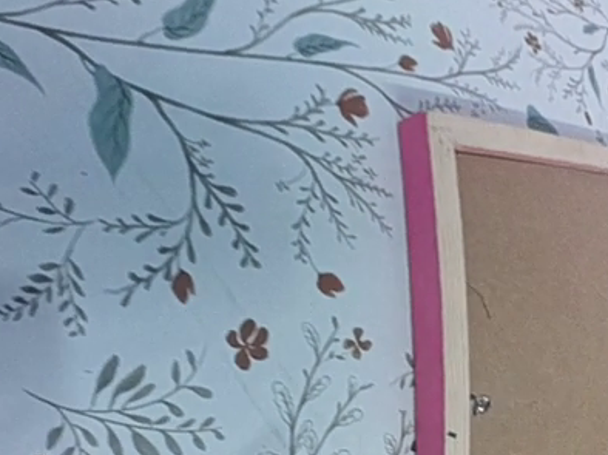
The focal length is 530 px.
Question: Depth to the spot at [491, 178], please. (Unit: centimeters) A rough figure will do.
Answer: 23

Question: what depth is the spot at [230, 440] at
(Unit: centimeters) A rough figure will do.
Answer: 17

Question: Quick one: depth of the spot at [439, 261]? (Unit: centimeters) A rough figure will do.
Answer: 20

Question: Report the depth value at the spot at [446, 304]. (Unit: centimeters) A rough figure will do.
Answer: 20

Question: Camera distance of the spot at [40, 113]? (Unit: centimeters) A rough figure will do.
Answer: 16

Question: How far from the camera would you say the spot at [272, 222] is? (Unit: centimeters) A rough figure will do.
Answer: 19

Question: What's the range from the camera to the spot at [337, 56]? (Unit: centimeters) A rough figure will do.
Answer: 22

